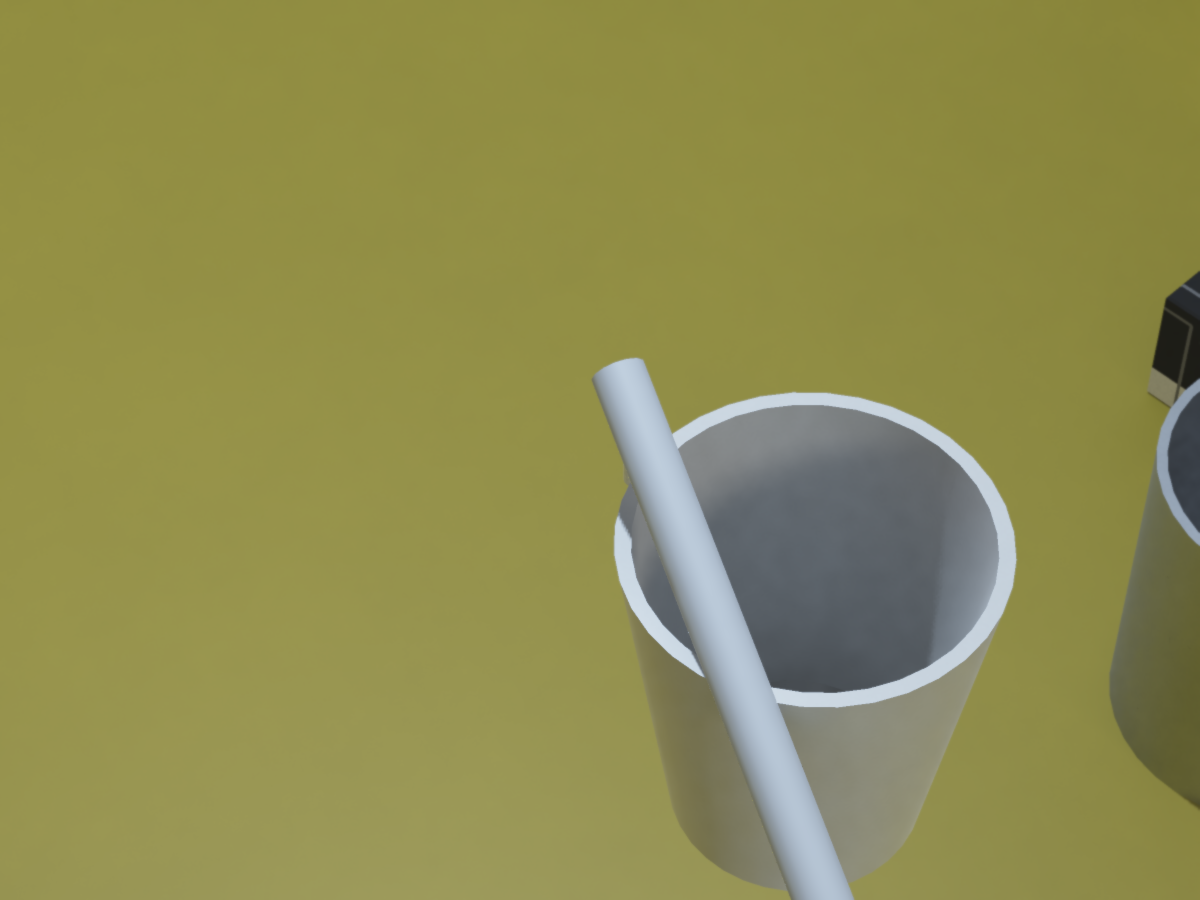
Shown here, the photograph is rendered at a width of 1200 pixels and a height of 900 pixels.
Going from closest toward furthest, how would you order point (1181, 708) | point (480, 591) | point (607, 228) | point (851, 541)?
point (851, 541)
point (1181, 708)
point (480, 591)
point (607, 228)

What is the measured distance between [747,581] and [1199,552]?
266 mm

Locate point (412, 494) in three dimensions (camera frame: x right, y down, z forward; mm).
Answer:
(-60, 14, 959)

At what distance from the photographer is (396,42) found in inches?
43.25

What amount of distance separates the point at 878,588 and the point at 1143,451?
41.2 centimetres

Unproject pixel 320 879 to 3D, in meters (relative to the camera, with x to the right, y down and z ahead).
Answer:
(-0.081, 0.125, 0.866)

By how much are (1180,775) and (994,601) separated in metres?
0.374

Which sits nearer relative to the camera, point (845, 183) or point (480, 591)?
point (480, 591)

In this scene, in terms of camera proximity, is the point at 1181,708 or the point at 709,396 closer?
the point at 1181,708

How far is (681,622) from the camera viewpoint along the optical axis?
0.572 m

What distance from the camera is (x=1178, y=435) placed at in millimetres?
849

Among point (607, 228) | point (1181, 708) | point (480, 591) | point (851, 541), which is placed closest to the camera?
point (851, 541)

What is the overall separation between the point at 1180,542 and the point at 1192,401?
0.049 m

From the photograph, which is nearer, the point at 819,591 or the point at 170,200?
the point at 819,591

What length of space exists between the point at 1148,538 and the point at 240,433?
0.305 meters

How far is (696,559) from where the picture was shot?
51.4 centimetres

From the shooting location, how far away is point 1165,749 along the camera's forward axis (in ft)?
2.870

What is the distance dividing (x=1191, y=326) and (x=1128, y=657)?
12.8cm

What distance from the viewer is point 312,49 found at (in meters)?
1.096

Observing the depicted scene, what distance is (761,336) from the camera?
100.3 cm

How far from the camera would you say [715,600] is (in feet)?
1.680

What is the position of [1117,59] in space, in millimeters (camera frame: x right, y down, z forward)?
(189, -143, 1090)

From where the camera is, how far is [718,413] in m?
0.551
